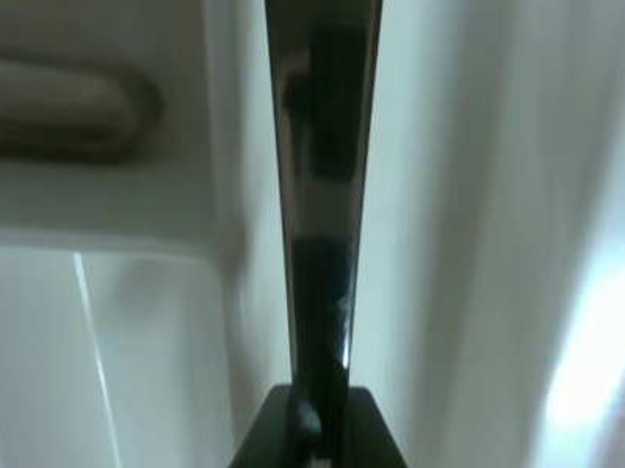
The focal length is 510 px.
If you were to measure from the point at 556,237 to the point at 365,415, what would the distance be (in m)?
0.111

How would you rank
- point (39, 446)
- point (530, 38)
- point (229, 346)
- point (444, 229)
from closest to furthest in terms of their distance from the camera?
1. point (530, 38)
2. point (444, 229)
3. point (229, 346)
4. point (39, 446)

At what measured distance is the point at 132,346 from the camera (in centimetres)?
19.8

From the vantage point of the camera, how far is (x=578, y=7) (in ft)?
0.436

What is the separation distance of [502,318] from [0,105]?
180 millimetres

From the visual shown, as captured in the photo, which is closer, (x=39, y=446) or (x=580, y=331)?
(x=580, y=331)

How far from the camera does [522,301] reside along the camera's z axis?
17.1 centimetres

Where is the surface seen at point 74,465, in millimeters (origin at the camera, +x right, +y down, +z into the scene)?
(-104, 102, 224)

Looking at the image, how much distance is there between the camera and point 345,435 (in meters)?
0.077

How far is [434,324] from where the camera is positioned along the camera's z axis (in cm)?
17.9

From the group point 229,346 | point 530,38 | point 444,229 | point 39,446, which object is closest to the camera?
point 530,38

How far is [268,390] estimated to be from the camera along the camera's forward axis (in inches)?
7.72

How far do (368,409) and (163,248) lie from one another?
0.369ft

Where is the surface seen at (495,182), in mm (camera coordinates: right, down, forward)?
(56, -16, 155)

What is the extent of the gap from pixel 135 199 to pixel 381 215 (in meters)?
0.080

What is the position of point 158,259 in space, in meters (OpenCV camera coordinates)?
(-0.054, 0.009, 0.179)

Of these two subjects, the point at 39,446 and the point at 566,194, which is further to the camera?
the point at 39,446

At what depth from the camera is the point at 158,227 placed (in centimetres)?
16.9

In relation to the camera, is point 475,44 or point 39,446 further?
point 39,446

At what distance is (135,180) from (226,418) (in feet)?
0.338

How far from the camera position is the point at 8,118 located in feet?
0.536

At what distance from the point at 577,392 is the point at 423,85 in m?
0.125

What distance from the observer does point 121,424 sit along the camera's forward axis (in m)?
0.218
